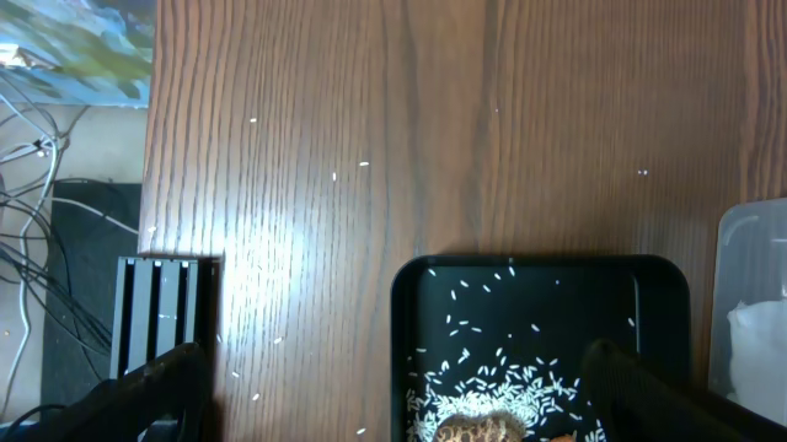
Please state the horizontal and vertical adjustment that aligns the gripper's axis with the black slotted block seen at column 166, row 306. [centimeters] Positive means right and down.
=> -16.3, 10.6
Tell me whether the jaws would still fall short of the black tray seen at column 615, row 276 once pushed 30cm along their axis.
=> No.
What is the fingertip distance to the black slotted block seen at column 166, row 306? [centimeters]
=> 24.8
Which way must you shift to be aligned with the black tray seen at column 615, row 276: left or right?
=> right
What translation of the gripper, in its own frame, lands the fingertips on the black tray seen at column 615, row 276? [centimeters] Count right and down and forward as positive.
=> 15.8, 8.9, 16.9
